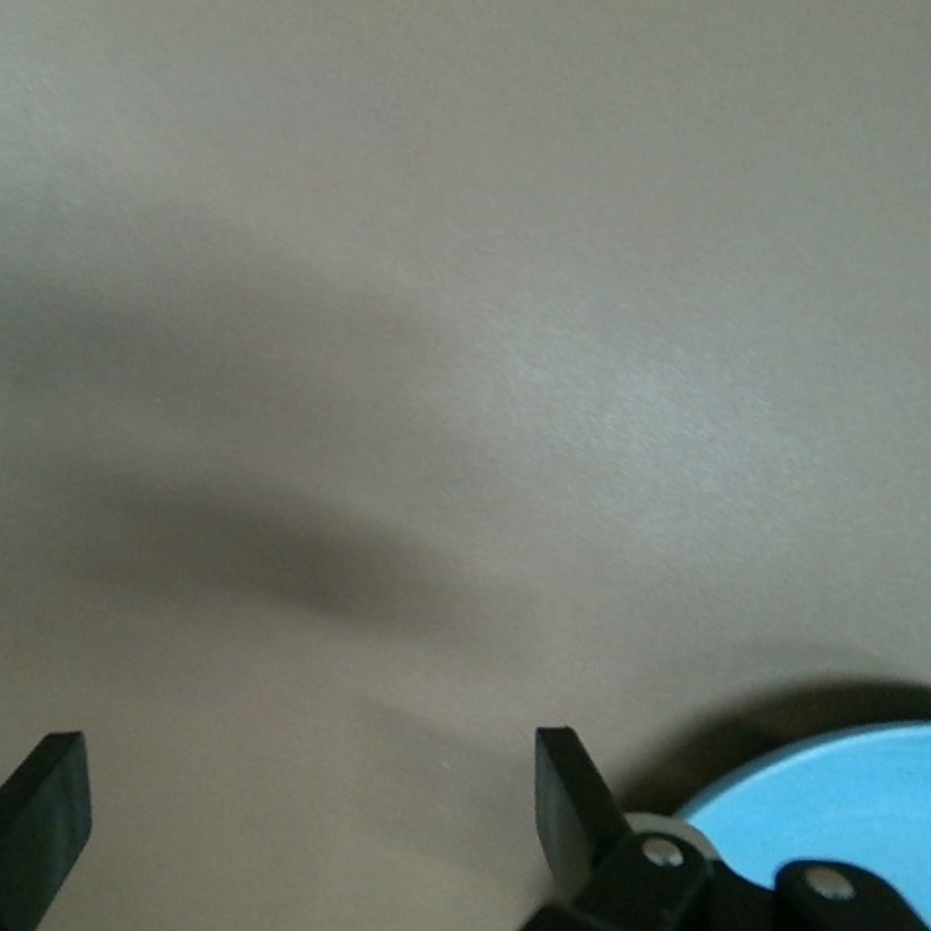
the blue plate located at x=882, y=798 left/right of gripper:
right
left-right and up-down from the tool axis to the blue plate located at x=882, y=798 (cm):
right by 17.1, down by 5.1
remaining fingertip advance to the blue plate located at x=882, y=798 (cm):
6.0
